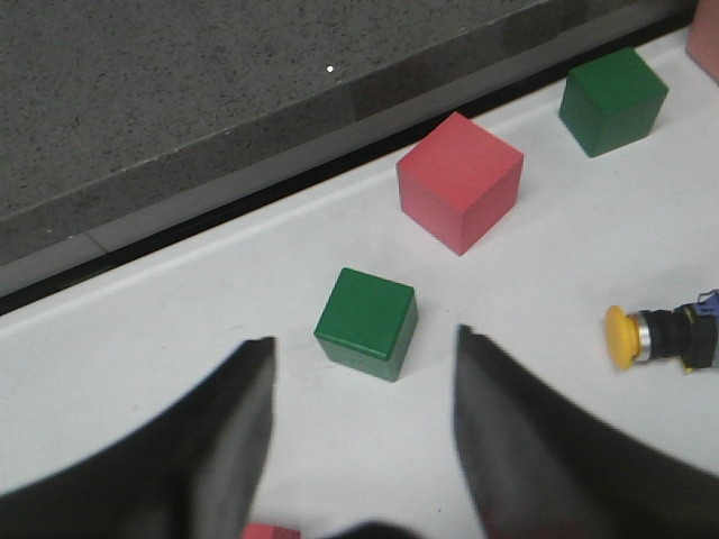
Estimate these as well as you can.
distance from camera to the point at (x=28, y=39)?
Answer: ~44.6 centimeters
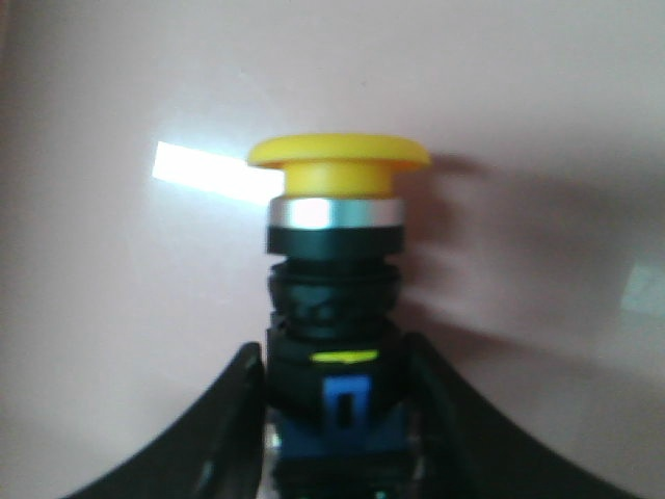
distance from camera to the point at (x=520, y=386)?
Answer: ~13.1 centimeters
